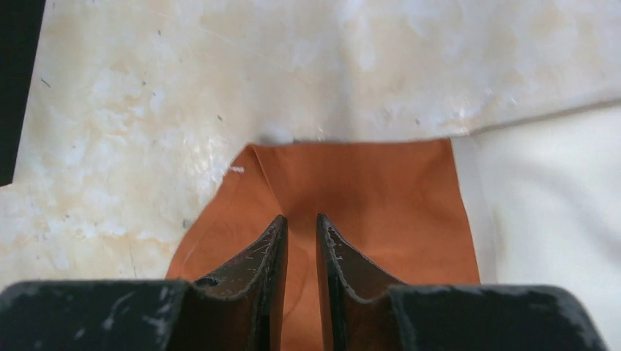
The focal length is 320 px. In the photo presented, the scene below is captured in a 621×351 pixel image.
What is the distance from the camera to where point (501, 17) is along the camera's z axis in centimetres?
13.4

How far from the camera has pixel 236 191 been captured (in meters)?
0.18

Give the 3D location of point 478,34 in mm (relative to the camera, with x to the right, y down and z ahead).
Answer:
(73, -63, 137)

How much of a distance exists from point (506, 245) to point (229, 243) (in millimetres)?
148

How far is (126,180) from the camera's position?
0.19m

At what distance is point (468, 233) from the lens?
0.516 ft

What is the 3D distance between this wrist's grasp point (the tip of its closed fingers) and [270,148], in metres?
0.04

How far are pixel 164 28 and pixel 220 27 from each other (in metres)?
0.03

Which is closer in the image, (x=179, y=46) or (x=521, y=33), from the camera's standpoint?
(x=521, y=33)

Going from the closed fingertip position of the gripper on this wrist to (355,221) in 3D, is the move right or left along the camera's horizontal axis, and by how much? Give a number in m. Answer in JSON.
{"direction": "right", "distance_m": 0.028}

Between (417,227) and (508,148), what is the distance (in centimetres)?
5.6

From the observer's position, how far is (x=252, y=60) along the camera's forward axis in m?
0.16

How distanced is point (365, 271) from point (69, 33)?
0.21m

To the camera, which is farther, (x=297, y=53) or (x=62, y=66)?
(x=62, y=66)

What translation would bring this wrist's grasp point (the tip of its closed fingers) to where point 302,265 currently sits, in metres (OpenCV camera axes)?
(-0.001, 0.029, 0.031)

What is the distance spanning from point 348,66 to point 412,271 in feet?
0.36

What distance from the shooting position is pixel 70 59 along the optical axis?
181 mm

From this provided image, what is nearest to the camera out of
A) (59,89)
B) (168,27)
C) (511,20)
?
(511,20)

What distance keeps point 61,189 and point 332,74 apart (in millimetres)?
190

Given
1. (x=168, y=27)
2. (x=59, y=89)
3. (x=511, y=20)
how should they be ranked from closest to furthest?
1. (x=511, y=20)
2. (x=168, y=27)
3. (x=59, y=89)

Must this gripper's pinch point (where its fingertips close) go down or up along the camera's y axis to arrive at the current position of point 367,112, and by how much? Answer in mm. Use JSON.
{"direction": "up", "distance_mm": 52}

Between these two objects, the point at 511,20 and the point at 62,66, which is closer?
the point at 511,20

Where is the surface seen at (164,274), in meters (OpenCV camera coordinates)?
(-0.095, 0.063, 0.204)

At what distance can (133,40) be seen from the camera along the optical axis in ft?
0.56

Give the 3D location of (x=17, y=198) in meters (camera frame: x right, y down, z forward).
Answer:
(-0.201, 0.014, 0.214)

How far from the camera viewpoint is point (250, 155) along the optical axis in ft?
0.55

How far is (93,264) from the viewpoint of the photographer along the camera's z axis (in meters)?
0.21
